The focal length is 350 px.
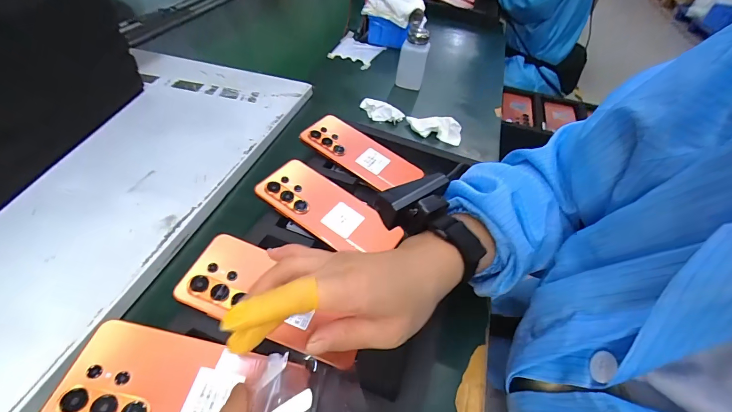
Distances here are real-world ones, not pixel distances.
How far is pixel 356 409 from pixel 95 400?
0.184 metres

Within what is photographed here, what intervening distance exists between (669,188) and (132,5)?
1.754 m

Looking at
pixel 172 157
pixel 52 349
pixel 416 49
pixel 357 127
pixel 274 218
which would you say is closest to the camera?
pixel 52 349

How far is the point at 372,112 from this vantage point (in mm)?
615

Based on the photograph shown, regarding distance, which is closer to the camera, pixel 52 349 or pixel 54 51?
pixel 52 349

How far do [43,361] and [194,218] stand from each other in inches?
6.79

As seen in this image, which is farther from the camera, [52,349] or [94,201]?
[94,201]

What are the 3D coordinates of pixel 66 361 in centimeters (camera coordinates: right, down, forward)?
(-24.0, 12.4, 27.9)

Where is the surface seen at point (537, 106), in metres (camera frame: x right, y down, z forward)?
(0.482, -0.279, 0.981)

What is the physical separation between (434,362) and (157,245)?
0.300 meters

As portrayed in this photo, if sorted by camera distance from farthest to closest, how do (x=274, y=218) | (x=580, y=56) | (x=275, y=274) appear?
(x=580, y=56) > (x=274, y=218) > (x=275, y=274)

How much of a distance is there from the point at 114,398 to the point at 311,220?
8.66 inches

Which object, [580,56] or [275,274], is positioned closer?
[275,274]

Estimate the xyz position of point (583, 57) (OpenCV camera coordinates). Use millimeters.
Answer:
(824, -563, 1321)

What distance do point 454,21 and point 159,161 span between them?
919mm

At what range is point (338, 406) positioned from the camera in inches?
10.58

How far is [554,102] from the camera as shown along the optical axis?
1007mm

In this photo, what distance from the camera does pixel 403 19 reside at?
0.793 meters

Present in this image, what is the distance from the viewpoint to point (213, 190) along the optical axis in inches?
16.79

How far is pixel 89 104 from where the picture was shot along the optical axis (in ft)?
1.542

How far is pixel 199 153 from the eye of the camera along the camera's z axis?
18.98 inches

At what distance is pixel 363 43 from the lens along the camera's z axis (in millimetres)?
843

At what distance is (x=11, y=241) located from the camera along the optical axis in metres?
0.357
